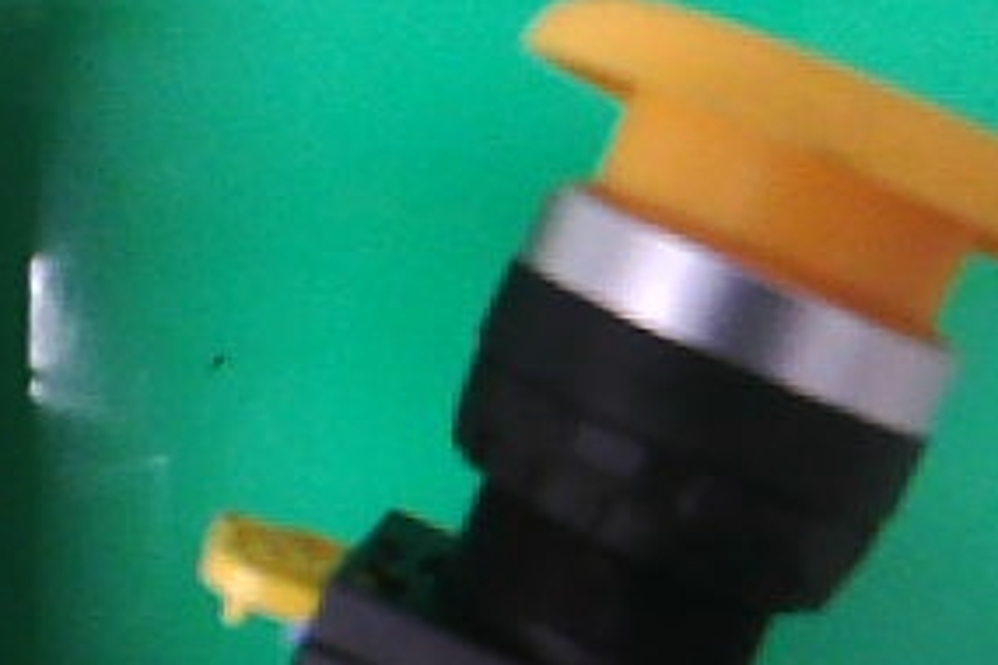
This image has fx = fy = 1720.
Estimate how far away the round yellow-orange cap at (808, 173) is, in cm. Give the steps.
Real size ≈ 1.3 cm
Edge pixels: (768, 270), (853, 70)
Apparent size = √((853 - 768)² + (270 - 70)²) = 217 px
Depth = focal length · real size / apparent size = 1720 · 1.3 / 217 = 10.3 cm
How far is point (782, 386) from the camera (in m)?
0.103
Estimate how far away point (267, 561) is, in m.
0.122
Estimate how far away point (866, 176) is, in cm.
10.6
